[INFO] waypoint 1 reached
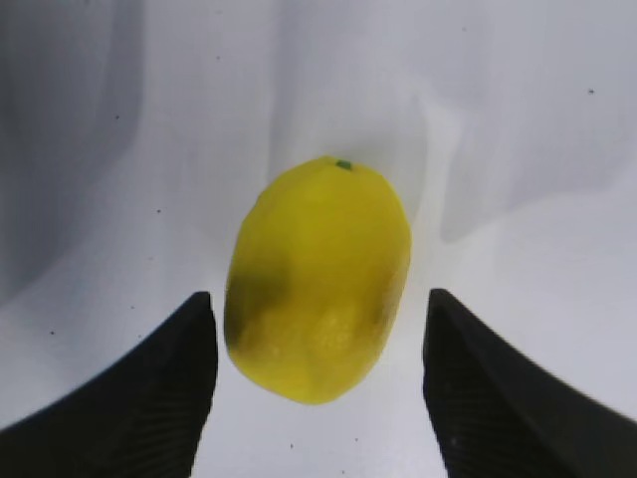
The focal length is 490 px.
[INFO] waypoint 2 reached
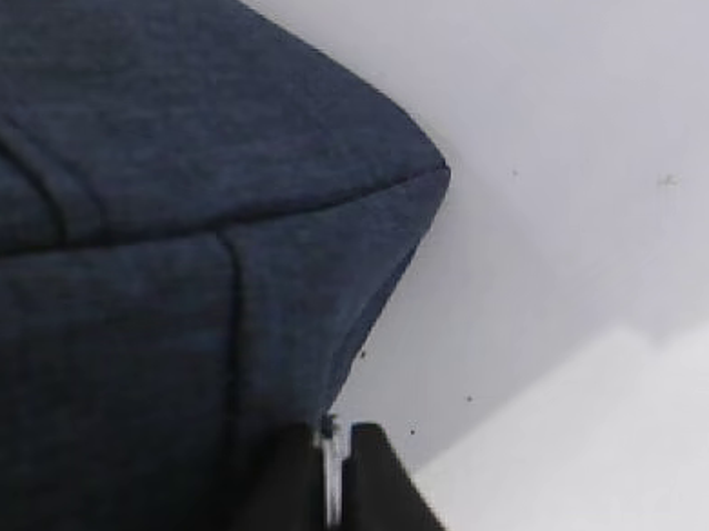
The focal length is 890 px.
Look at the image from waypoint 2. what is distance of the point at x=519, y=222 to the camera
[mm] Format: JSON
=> {"estimate_mm": 174}
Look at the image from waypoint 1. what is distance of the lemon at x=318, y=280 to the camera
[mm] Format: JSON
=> {"estimate_mm": 119}
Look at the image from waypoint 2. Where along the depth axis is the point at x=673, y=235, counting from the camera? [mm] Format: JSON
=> {"estimate_mm": 164}
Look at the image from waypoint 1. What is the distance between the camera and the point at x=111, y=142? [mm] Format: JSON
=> {"estimate_mm": 171}
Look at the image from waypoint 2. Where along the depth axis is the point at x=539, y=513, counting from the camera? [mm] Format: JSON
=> {"estimate_mm": 172}
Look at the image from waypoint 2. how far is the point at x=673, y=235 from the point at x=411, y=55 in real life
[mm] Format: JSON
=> {"estimate_mm": 62}
